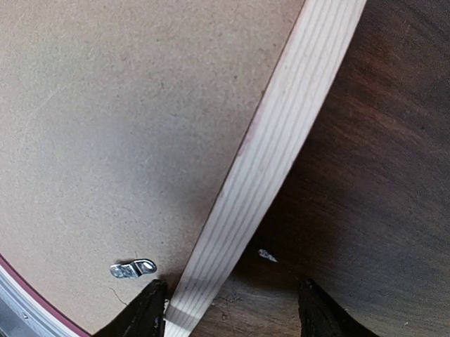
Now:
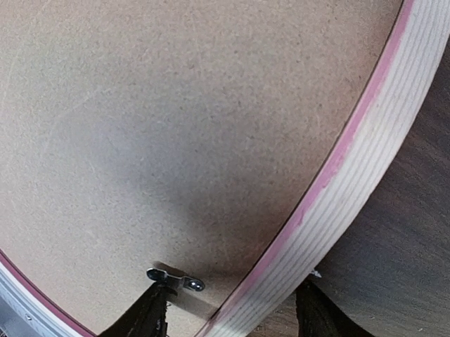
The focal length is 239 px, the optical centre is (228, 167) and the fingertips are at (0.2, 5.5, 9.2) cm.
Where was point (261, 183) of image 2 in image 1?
[188, 158]
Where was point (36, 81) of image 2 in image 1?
[14, 85]
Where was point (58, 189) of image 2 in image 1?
[33, 180]
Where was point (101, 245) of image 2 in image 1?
[69, 230]
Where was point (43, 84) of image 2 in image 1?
[19, 88]
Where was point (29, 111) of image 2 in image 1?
[10, 113]
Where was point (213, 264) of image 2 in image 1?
[159, 244]
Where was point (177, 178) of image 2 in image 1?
[119, 159]
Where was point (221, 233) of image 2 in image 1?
[161, 211]
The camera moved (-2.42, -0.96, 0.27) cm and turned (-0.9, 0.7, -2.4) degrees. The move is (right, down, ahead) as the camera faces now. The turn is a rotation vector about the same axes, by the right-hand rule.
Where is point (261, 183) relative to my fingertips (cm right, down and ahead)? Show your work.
In image 1: (188, 158)
Lens distortion: small
Corrected for the turn = (188, 158) rotated by (0.9, -0.7, 2.4) degrees = (185, 152)
Parallax in x = 185 − 261 = -76 px
Pixels from centre = 185 − 228 = -43 px
Depth = (focal length × move right − pixels from centre × move ahead) / parallax = (239 × (-2.42) − (-43) × 0.27) / (-76) = (-578.38 − (-11.61)) / (-76) = -566.77 / (-76) = 7.5 cm
Right of the camera = (x − centre x) × depth / focal length = (261 − 228) × 7.5 / 239 = 1.0 cm
Down from the camera = (y − centre y) × depth / focal length = (183 − 167) × 7.5 / 239 = 0.5 cm
Offset = (right, down, depth) − fingertips = (1.0, 0.5, 7.5) − (0.2, 5.5, 9.2) = (0.8, -5.0, -1.7) cm
If I closed now, would that point be between the fingertips? no
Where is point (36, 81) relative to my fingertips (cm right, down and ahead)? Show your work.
In image 1: (14, 85)
Lens distortion: too large to triangulate
Estimated depth ≈ 8.1 cm
Right of the camera ≈ -8.9 cm
Down from the camera ≈ -4.0 cm
Offset = (right, down, depth) − fingertips = (-8.9, -4.0, 8.1) − (0.2, 5.5, 9.2) = (-9.1, -9.5, -1.1) cm
If I closed now, would that point be between the fingertips? no
